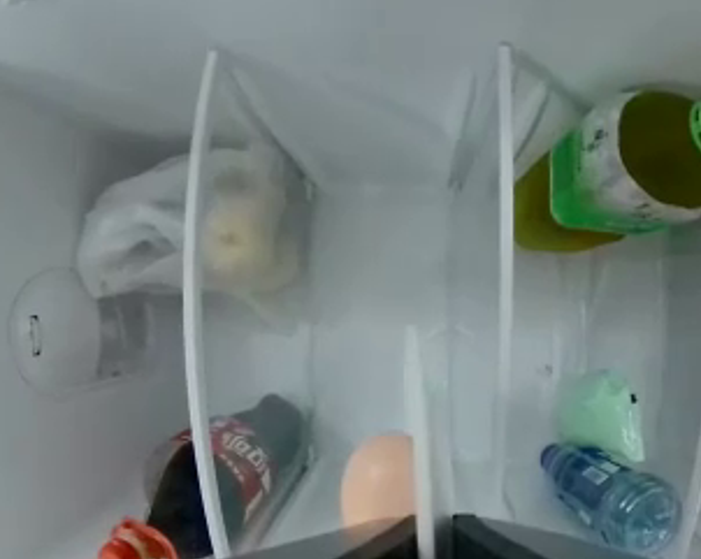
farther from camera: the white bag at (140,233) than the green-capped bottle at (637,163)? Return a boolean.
true

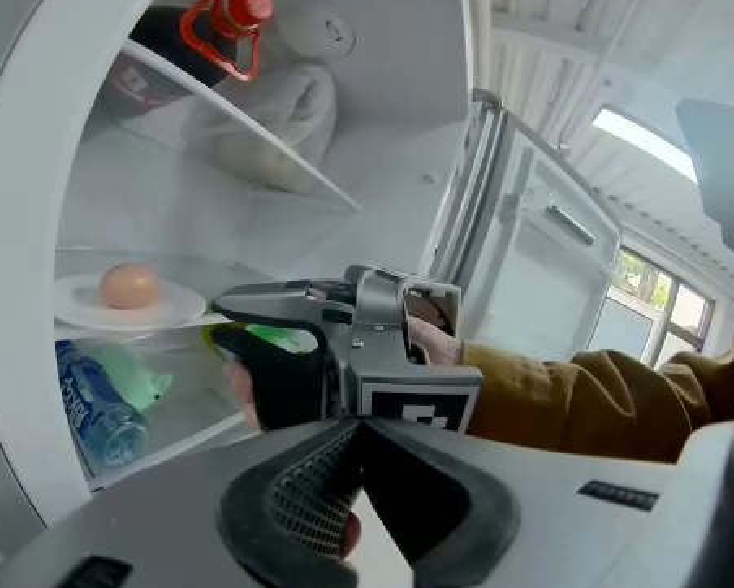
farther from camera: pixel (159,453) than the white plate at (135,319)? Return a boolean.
true

